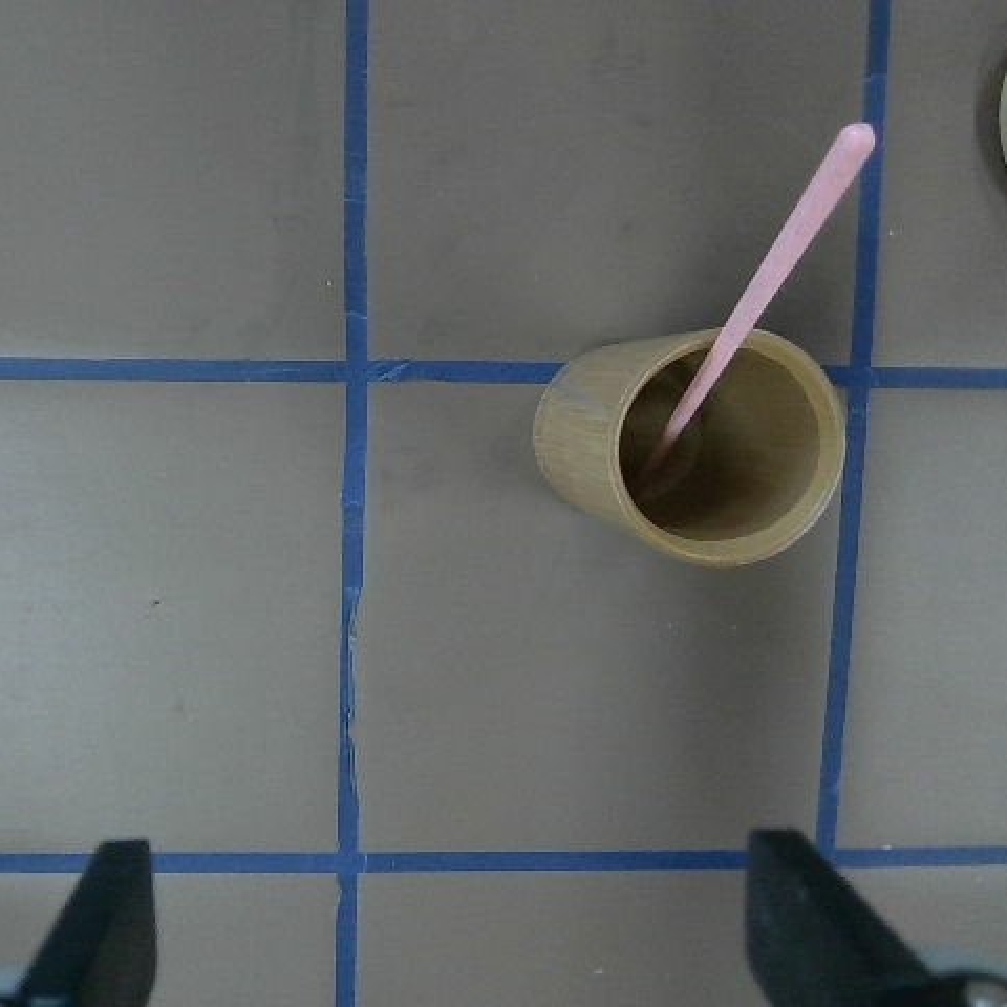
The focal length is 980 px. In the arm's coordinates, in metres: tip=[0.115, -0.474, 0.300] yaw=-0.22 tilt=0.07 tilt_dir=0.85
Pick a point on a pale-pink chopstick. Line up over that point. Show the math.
Pale-pink chopstick: pixel (854, 141)
Spot straight below the gripper: (378, 592)
Gap right in the picture ≈ 0.112 m
Gap up in the picture ≈ 0.139 m
Picture right, in the arm's axes = (cos(yaw), sin(yaw)) = (cos(-0.22), sin(-0.22)) = (0.976, -0.218)
Picture up, in the arm's axes = (-sin(yaw), cos(yaw)) = (0.218, 0.976)
Move = gap right × picture right + gap up × picture up = 0.112 × (0.976, -0.218) + 0.139 × (0.218, 0.976) = (0.140, 0.111) m
Goal = tip + move = (0.115, -0.474) + (0.140, 0.111) = (0.255, -0.363) m
Length of the move = √(0.140² + 0.111²) = 0.179 m
Lined up to begin with (within 0.02 m)? 0.179 ≥ 0.02, so no
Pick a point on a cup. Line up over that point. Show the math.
Cup: pixel (752, 470)
Spot straight below the gripper: (378, 592)
Gap right in the picture ≈ 0.149 m
Gap up in the picture ≈ 0.055 m
Picture right, in the arm's axes = (cos(yaw), sin(yaw)) = (cos(-0.22), sin(-0.22)) = (0.976, -0.218)
Picture up, in the arm's axes = (-sin(yaw), cos(yaw)) = (0.218, 0.976)
Move = gap right × picture right + gap up × picture up = 0.149 × (0.976, -0.218) + 0.055 × (0.218, 0.976) = (0.157, 0.021) m
Goal = tip + move = (0.115, -0.474) + (0.157, 0.021) = (0.272, -0.453) m
Length of the move = √(0.157² + 0.021²) = 0.158 m
Lined up to begin with (within 0.02 m)? 0.158 ≥ 0.02, so no
